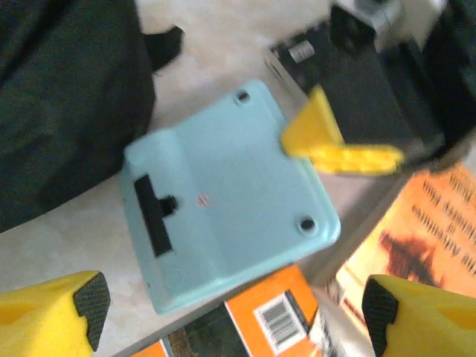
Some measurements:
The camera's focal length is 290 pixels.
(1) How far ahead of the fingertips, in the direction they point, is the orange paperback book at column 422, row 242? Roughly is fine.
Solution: 121 millimeters
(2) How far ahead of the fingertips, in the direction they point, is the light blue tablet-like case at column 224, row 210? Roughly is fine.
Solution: 79 millimeters
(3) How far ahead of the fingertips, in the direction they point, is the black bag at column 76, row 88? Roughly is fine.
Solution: 108 millimeters
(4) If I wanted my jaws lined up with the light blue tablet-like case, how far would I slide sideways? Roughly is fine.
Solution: 7 millimeters to the left
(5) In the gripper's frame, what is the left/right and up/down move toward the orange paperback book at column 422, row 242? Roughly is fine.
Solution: 151 millimeters to the right, then 75 millimeters down
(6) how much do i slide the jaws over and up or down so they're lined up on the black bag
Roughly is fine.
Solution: 94 millimeters to the left, then 46 millimeters up
